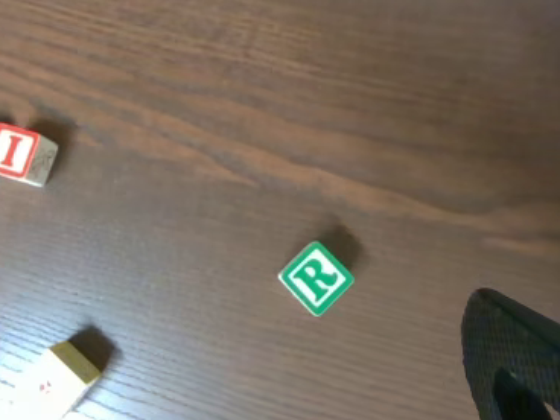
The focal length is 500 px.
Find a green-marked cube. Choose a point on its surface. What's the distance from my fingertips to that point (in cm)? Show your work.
Where the fingertips would meet: pixel (218, 331), depth ≈ 9.5 cm
Green-marked cube: pixel (317, 279), depth ≈ 26.9 cm
Forward = object depth - fingertip depth = 26.9 - 9.5 = 17.4 cm
Right of the fingertips ≈ 5.4 cm
Down from the fingertips ≈ 3.6 cm
Straight-line distance = √(forward² + right² + down²) = √(17.4² + 5.4² + 3.6²) = 18.6 cm
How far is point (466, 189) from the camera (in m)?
0.302
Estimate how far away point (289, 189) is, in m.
0.311
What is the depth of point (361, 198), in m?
0.306
